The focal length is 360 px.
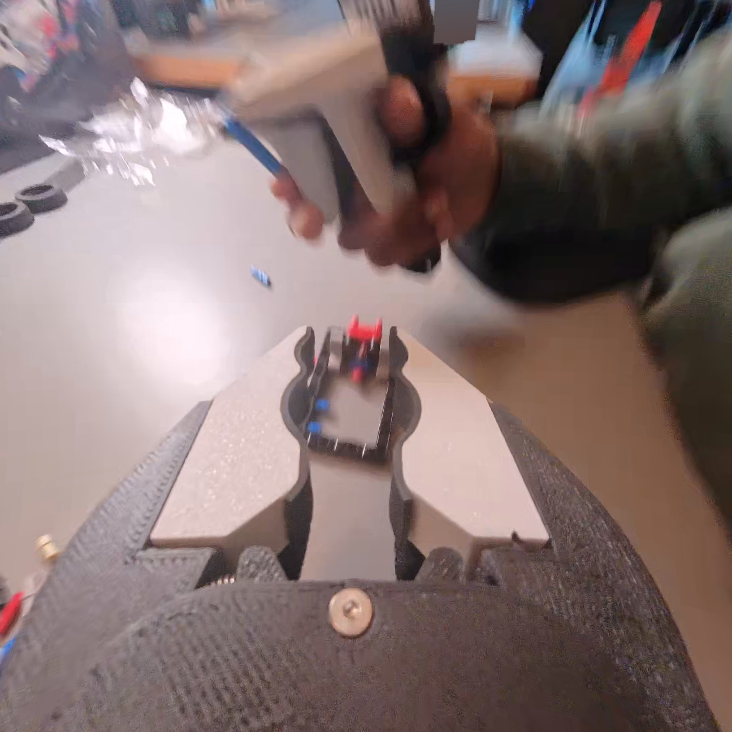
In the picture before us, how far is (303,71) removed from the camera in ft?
0.375

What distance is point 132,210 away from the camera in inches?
14.75

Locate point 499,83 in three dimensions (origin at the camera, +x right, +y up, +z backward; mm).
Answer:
(196, 419, -542)

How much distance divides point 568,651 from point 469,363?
215mm

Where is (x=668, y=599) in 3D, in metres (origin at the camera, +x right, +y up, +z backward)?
(0.135, -0.104, -0.167)

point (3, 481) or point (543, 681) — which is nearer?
point (543, 681)

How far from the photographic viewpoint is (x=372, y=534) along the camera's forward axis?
0.586 feet

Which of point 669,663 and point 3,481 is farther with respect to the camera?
point 3,481

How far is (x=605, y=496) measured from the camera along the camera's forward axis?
0.646ft

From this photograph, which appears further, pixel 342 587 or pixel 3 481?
pixel 3 481

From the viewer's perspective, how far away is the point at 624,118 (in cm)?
26.0

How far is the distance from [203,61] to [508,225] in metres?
0.584

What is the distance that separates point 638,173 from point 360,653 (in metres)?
0.341

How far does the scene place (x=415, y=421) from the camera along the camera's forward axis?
9.0 cm

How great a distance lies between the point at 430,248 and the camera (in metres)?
0.215

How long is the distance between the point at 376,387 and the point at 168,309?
17.7 cm

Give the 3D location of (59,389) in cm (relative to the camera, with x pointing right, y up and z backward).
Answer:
(-19.6, -1.5, -22.4)

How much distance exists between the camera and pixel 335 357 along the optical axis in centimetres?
24.8

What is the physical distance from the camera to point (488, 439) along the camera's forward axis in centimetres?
8.5

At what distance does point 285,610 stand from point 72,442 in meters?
0.219

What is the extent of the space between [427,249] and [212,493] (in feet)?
0.603
